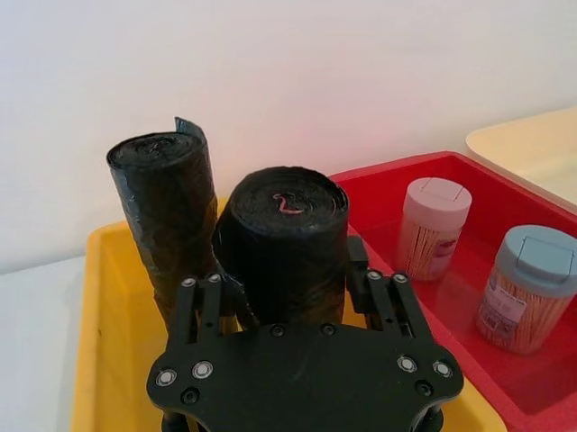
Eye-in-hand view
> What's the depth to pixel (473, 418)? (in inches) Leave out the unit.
6.3
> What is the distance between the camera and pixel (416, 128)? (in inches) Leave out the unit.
17.9
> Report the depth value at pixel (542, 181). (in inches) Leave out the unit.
19.5
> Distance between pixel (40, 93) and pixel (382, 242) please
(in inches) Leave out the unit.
13.6
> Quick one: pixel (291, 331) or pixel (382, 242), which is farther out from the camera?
pixel (382, 242)
